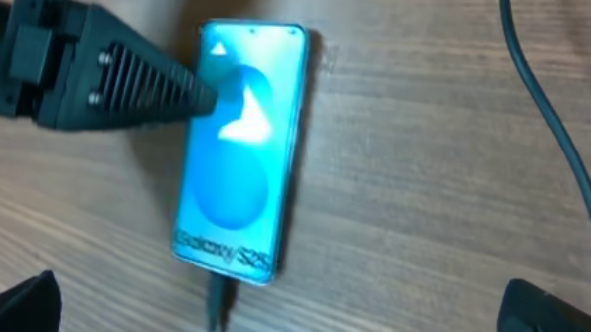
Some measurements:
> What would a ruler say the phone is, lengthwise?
14.4 cm
